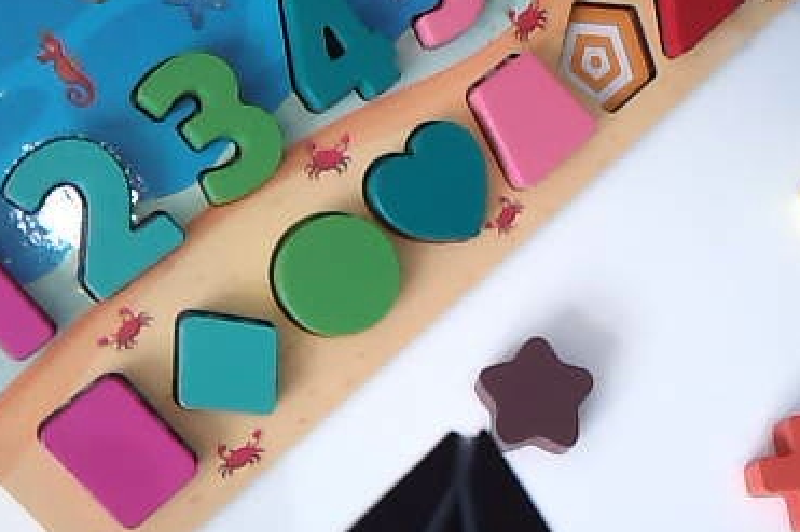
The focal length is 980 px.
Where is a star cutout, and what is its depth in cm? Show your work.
Location: (533, 393)
Endpoints: (511, 359), (570, 447)
Apparent size = √((570 − 511)² + (447 − 359)²) = 106 px
Real size ≈ 3.0 cm
Distance = focal length × real size / apparent size = 980 × 3.0 / 106 = 27.7 cm
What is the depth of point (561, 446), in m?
0.273
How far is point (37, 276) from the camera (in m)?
0.238
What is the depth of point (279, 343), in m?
0.259
